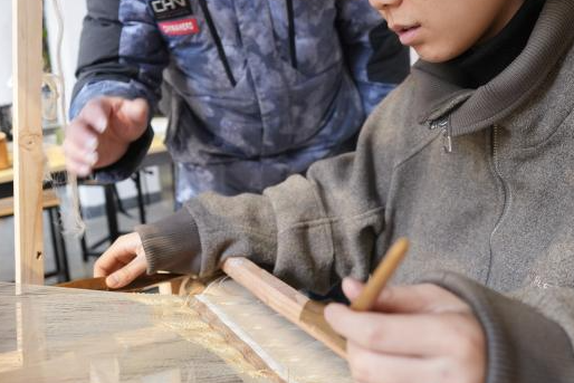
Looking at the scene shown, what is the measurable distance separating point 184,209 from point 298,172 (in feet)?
2.03

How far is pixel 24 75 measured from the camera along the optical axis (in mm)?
985

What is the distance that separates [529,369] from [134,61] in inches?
46.3

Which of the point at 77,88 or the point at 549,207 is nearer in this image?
the point at 549,207

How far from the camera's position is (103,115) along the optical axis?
1019mm

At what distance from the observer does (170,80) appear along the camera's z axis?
1.51 metres

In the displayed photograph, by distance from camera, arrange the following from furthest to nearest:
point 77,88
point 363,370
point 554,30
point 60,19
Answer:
point 77,88 > point 60,19 > point 554,30 > point 363,370

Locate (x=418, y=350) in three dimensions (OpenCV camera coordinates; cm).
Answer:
(10, 11, 46)

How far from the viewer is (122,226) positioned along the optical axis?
4.51 meters

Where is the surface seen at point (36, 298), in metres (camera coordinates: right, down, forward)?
(-0.35, 0.15, 0.83)

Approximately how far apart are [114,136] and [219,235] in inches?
12.8

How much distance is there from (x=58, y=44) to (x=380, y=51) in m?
0.79

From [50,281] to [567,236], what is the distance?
3437 millimetres

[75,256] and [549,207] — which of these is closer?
[549,207]

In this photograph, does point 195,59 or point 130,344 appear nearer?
point 130,344

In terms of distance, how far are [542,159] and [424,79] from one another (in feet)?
0.68

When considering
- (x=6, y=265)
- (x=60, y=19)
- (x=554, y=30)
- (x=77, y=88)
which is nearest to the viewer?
(x=554, y=30)

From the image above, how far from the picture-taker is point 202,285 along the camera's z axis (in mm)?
961

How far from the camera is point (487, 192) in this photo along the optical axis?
89cm

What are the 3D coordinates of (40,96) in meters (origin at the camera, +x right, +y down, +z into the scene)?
(-0.43, -0.16, 1.00)

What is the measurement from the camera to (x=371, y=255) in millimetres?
1083

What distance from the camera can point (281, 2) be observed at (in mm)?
1339

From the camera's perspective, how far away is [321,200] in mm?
1063
